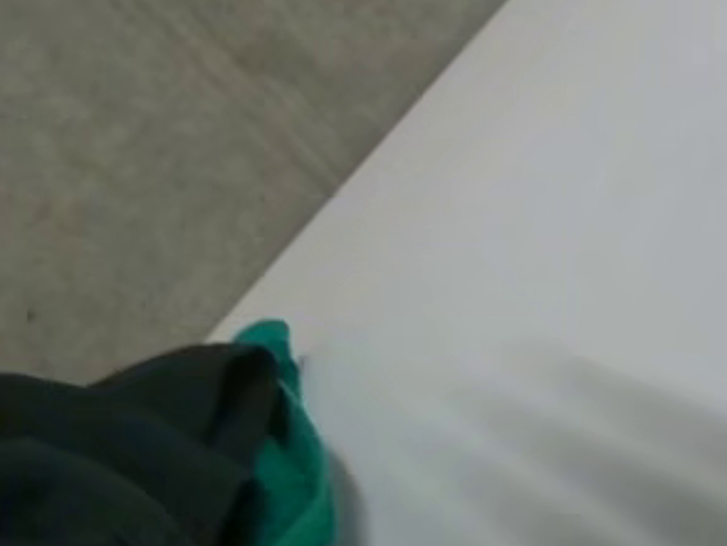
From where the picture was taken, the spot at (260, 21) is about 68.4 centimeters away.
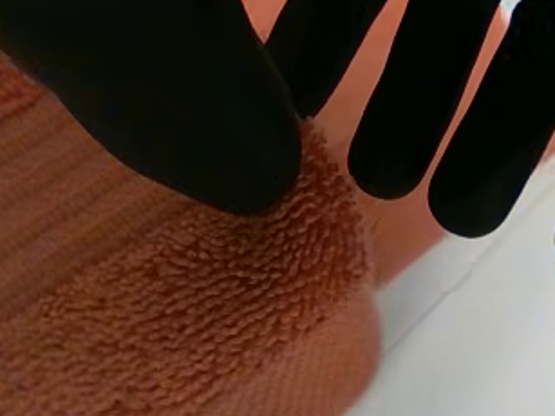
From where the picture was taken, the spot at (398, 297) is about 23.6 centimeters away.
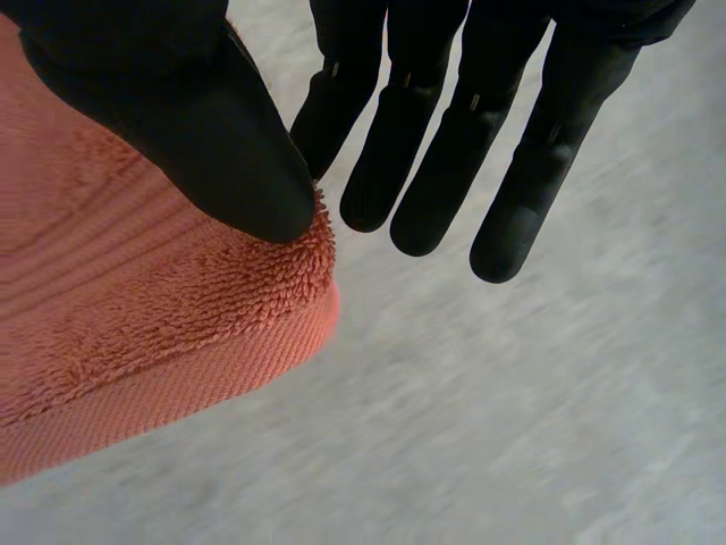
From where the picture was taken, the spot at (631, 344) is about 77.2 centimeters away.
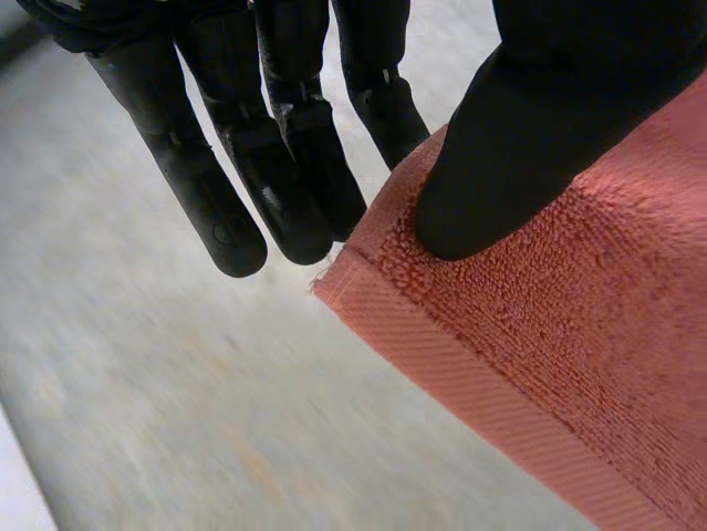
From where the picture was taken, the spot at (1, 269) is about 76.4 centimeters away.
